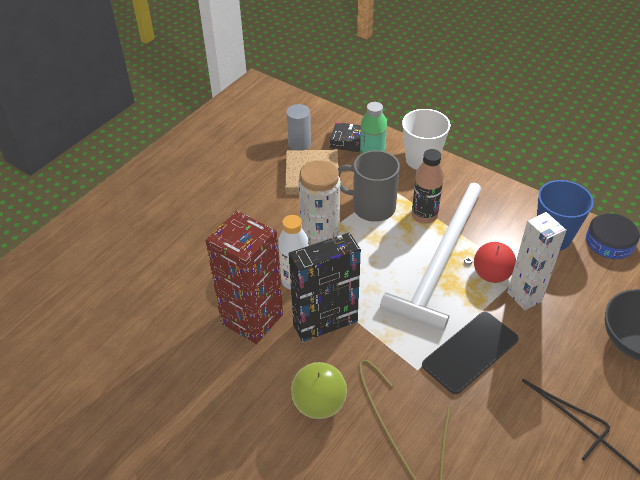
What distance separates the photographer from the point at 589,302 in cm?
122.9

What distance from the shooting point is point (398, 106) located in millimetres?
3021

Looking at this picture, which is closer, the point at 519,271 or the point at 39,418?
the point at 39,418

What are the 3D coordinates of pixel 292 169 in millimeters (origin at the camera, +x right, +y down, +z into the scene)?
(-53, -136, 1429)

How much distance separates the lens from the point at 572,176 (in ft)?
8.948

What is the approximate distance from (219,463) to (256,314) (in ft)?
0.735

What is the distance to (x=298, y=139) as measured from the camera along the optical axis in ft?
4.828

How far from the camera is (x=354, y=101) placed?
3.047m

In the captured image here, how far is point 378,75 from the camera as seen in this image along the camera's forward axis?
10.393 ft

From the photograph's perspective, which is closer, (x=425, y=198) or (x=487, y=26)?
(x=425, y=198)

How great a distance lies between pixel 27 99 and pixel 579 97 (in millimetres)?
2145

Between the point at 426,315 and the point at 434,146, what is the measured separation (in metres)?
0.367

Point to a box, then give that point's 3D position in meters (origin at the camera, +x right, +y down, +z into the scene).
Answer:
(346, 137), at (0.053, -0.205, 1.483)

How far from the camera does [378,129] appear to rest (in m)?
1.416

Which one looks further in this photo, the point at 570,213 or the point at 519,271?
the point at 570,213

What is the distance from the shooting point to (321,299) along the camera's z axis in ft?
3.679

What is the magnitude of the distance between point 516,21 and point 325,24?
2.914ft

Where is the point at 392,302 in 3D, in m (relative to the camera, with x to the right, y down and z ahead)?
(0.118, 0.102, 1.203)
